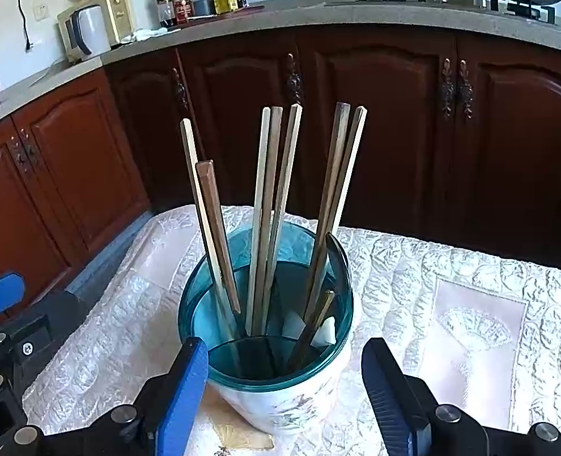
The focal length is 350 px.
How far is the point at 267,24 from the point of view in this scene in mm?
797

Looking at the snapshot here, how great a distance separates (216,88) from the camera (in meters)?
1.002

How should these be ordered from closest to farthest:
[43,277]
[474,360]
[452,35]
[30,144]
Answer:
[474,360] → [452,35] → [30,144] → [43,277]

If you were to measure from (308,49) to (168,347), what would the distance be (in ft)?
2.543

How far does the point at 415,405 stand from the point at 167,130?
1264mm

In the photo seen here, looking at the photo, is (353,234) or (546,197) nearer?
(353,234)

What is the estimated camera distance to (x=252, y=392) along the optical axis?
188mm

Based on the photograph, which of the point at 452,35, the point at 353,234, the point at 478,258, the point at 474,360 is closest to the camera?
the point at 474,360

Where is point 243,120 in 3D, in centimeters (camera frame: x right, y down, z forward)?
(-11.3, -33.2, 103.8)

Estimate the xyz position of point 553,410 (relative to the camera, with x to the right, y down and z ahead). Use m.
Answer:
(0.254, 0.161, 0.215)

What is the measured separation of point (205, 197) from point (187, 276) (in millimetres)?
213

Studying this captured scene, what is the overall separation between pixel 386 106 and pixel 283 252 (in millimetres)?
696

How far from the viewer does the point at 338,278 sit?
227 mm

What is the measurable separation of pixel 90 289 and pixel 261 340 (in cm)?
123.7

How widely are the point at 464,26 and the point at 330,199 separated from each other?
0.669m

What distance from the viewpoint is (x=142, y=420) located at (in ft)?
0.235

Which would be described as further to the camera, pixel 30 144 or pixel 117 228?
pixel 117 228

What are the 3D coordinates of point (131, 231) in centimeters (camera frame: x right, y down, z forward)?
(-65.3, 0.6, 143.6)

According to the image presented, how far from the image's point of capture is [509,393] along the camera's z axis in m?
0.243

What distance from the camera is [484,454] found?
0.053 meters

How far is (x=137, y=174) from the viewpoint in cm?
140.5

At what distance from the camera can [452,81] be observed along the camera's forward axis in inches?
27.60

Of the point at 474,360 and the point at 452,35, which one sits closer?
the point at 474,360
